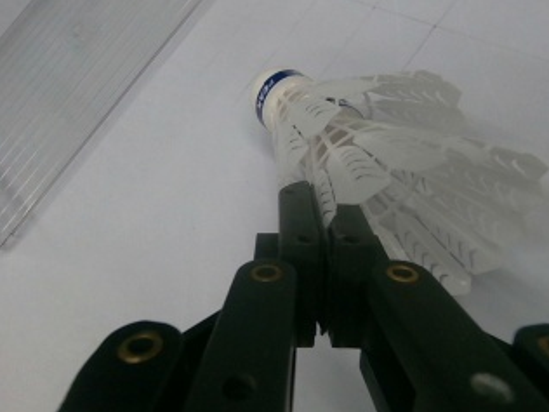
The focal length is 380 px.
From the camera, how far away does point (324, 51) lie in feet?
0.564

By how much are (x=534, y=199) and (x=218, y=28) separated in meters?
0.171

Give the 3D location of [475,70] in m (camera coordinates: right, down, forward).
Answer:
(0.077, -0.052, 0.142)

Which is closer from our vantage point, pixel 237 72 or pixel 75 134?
pixel 237 72

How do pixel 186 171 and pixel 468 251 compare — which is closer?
pixel 468 251

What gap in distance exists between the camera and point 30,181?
0.217 meters

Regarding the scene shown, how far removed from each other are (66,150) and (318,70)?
0.147 m

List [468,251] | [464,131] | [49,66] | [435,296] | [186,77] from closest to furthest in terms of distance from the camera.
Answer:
1. [435,296]
2. [468,251]
3. [464,131]
4. [186,77]
5. [49,66]

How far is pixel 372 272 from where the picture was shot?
0.072 meters

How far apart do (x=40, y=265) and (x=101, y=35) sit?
14.4 centimetres

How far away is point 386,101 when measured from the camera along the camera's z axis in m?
0.128

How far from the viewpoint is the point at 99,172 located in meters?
0.199

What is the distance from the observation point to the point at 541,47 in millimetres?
136

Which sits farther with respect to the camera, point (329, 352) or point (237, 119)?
point (237, 119)

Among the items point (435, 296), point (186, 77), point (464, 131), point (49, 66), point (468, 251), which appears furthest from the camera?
point (49, 66)

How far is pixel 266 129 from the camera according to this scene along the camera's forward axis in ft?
0.555

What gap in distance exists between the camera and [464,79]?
143 mm

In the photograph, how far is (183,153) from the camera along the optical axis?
0.182 meters

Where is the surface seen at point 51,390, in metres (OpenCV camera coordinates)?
(-0.097, 0.080, 0.166)

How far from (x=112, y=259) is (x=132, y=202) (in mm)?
29

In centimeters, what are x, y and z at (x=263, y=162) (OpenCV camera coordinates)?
(-0.5, -1.9, 16.4)

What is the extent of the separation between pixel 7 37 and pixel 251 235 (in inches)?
10.46

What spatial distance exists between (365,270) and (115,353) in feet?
0.155
